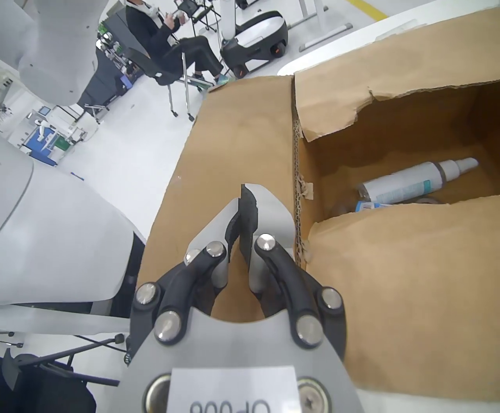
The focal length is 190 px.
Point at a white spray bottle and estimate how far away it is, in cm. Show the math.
Pixel: (409, 181)
Endpoints: (411, 166), (421, 196)
Size in the image = √((421 - 411)² + (196 - 166)²) = 32 px
Actual size ≈ 3.9 cm
Distance = focal length · actual size / size in the image = 190 · 3.9 / 32 = 23.2 cm
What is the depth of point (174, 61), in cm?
167.0
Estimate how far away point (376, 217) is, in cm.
13.8
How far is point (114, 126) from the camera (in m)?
3.356
